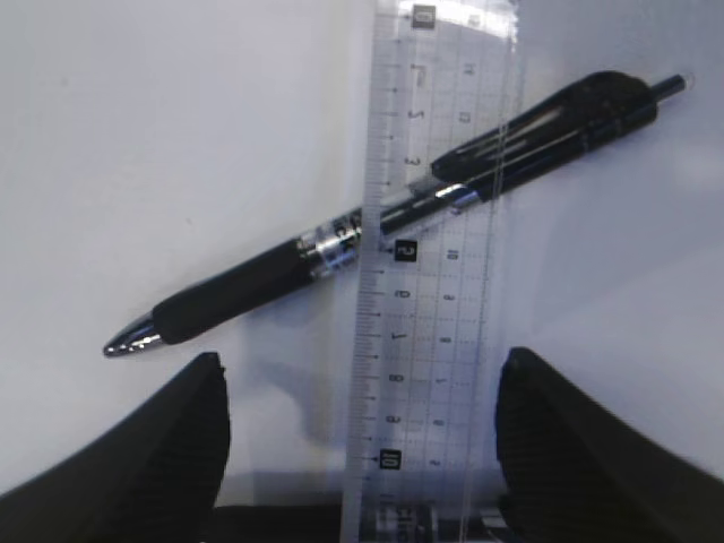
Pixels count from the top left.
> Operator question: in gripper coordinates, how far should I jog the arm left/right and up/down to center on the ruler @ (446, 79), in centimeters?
2.2 centimeters to the right, then 5.6 centimeters up
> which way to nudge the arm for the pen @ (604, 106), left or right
right
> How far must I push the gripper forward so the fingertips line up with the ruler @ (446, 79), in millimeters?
36 millimeters
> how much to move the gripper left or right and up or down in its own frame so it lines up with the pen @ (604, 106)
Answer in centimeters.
5.5 centimeters to the right, then 5.1 centimeters up
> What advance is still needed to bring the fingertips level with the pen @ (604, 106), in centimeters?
2.5 centimeters
